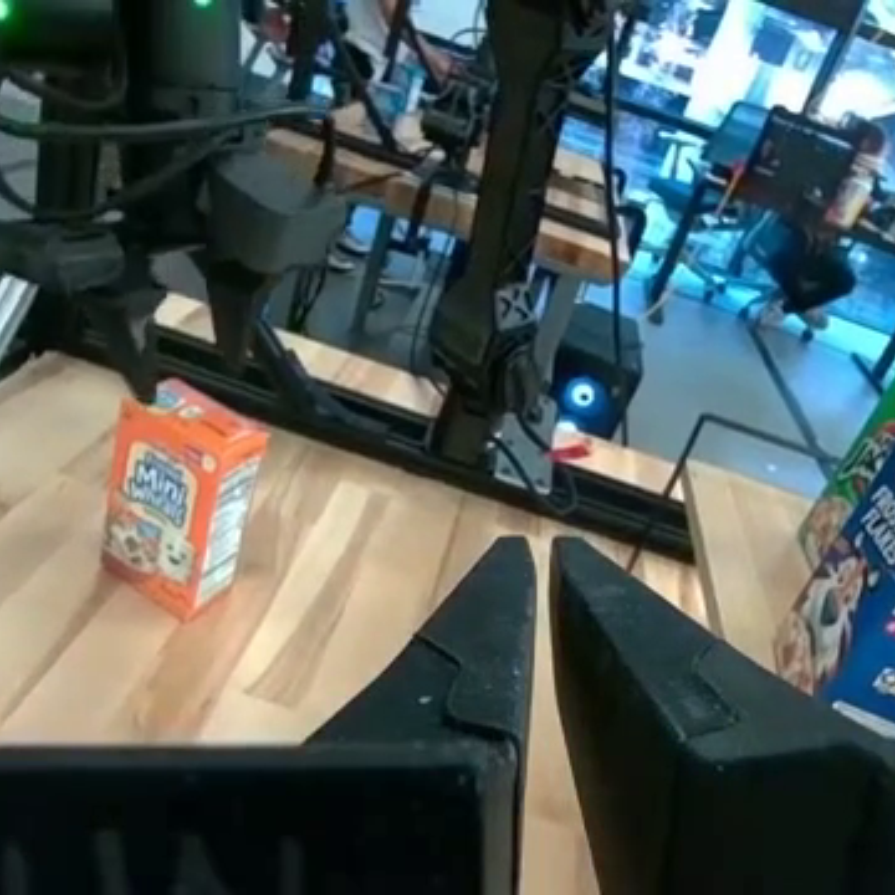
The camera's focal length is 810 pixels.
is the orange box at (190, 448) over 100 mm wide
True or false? False
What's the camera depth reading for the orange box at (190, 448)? The depth of the orange box at (190, 448) is 439 mm.
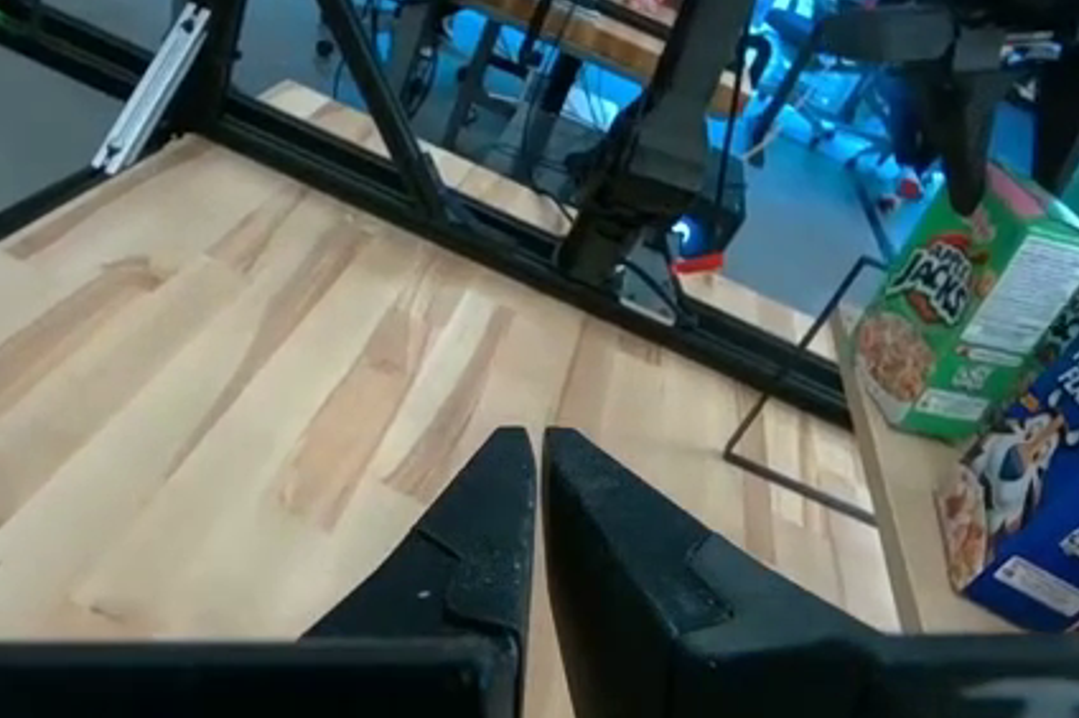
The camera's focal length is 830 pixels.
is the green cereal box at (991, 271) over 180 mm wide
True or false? False
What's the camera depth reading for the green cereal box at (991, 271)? The depth of the green cereal box at (991, 271) is 386 mm.
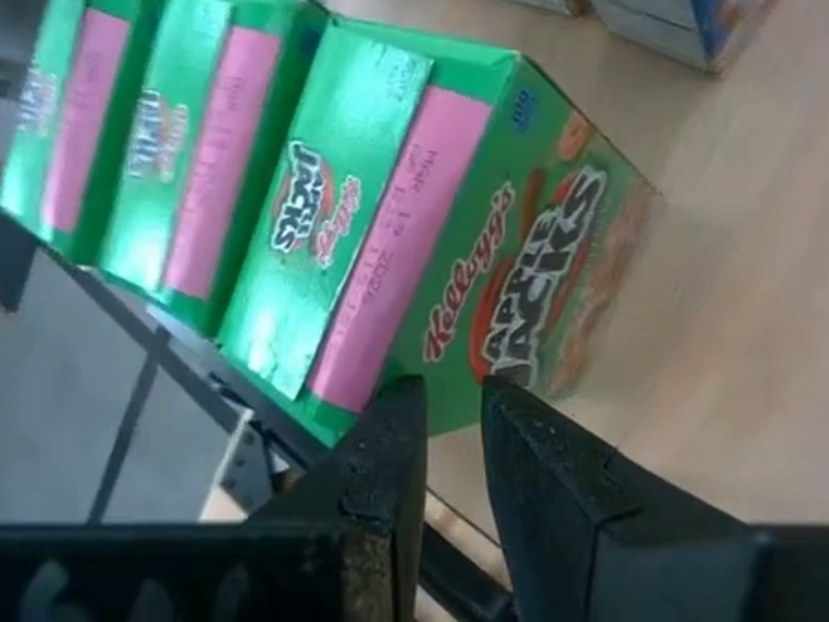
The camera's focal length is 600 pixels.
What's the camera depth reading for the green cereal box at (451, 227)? The depth of the green cereal box at (451, 227) is 97 mm.
